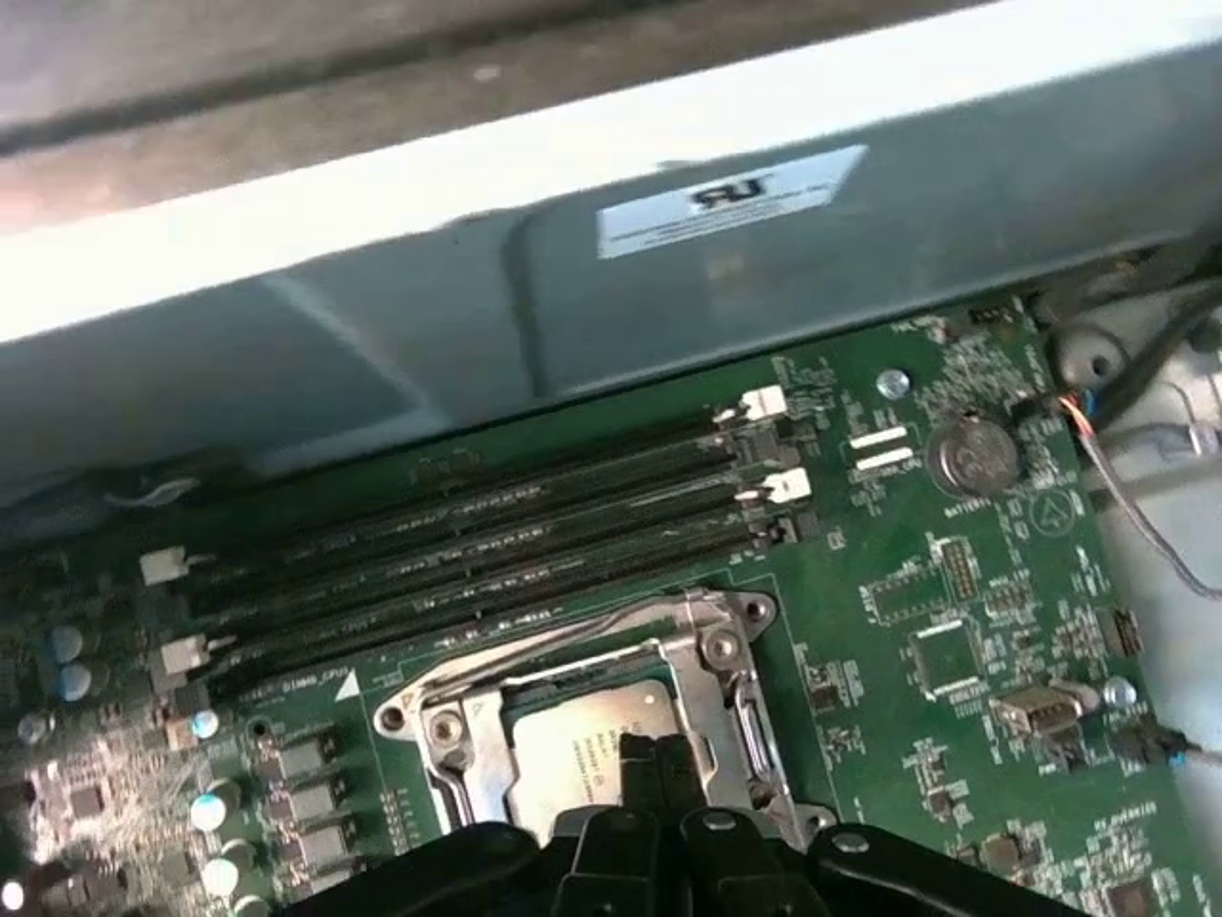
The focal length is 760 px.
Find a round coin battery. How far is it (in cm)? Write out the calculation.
Location: (969, 457)
Opposite edges: (931, 477), (1012, 436)
Apparent size = √((1012 − 931)² + (477 − 436)²) = 91 px
Physical size ≈ 2.3 cm
Distance = focal length × physical size ÷ apparent size = 760 × 2.3 ÷ 91 = 19.2 cm
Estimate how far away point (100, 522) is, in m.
0.180
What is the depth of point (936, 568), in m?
0.197
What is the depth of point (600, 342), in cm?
14.4
